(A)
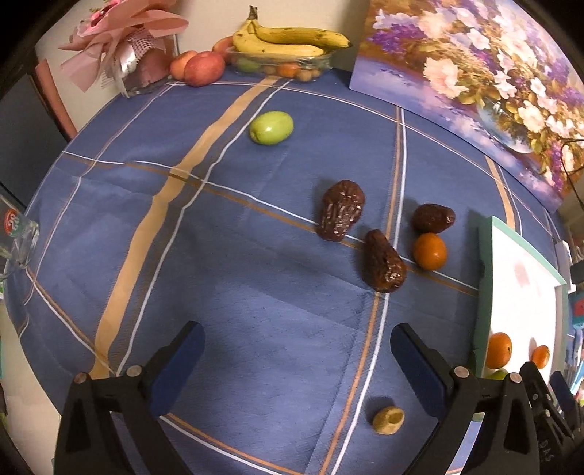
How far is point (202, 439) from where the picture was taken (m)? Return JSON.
{"estimate_m": 0.125}

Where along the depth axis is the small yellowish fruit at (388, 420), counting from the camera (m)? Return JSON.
{"estimate_m": 0.126}

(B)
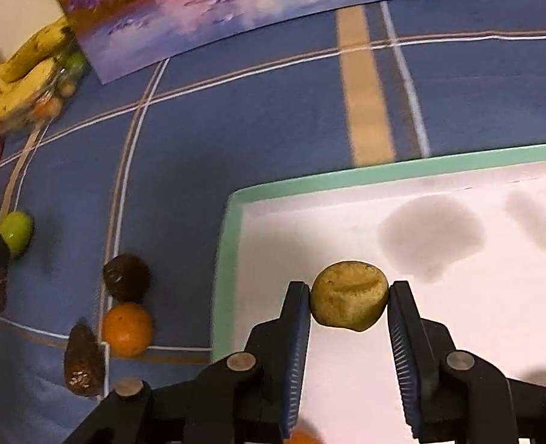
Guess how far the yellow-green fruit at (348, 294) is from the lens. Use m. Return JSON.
{"estimate_m": 0.106}

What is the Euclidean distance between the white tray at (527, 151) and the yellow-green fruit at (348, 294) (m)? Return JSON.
{"estimate_m": 0.145}

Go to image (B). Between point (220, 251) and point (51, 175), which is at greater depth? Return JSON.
{"estimate": "point (51, 175)"}

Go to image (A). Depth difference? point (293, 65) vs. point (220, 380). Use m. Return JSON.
{"estimate_m": 0.128}

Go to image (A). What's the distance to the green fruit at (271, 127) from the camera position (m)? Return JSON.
{"estimate_m": 0.209}

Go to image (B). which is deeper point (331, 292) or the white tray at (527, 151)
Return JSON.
{"estimate": "white tray at (527, 151)"}

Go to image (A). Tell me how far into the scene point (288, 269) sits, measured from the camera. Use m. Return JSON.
{"estimate_m": 0.183}

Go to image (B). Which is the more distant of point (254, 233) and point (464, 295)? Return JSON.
{"estimate": "point (254, 233)"}

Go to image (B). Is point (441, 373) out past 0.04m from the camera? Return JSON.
{"estimate": true}

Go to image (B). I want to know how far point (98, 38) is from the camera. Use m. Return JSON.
{"estimate_m": 0.352}

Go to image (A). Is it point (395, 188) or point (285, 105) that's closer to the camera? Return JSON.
{"estimate": "point (395, 188)"}

